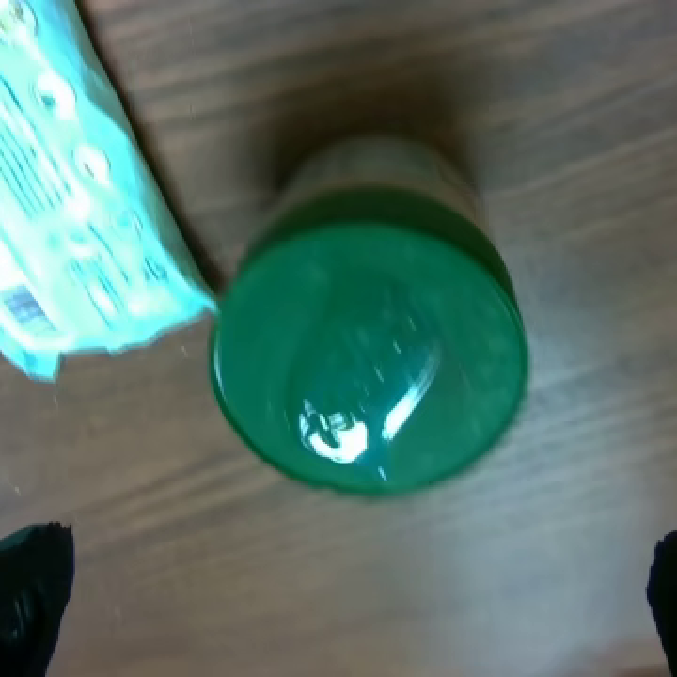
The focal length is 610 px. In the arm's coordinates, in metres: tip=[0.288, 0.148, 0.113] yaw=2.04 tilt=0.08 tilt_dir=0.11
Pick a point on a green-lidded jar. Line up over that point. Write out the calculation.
Green-lidded jar: pixel (371, 345)
Spot straight below the gripper: (368, 414)
Offset right in the picture: about 0.001 m
Offset up in the picture: about 0.017 m
Picture right, in the arm's axes = (cos(yaw), sin(yaw)) = (cos(2.04), sin(2.04)) = (-0.452, 0.892)
Picture up, in the arm's axes = (-sin(yaw), cos(yaw)) = (-0.892, -0.452)
Move = offset right * picture right + offset up * picture up = 0.001 * (-0.452, 0.892) + 0.017 * (-0.892, -0.452) = (-0.016, -0.007) m
Goal = tip + move = (0.288, 0.148) + (-0.016, -0.007) = (0.272, 0.141) m
Distance to move = sqrt((-0.016)^2 + (-0.007)^2) = 0.017 m
Lined up before the move (within 0.02 m)? 0.017 < 0.02, so yes
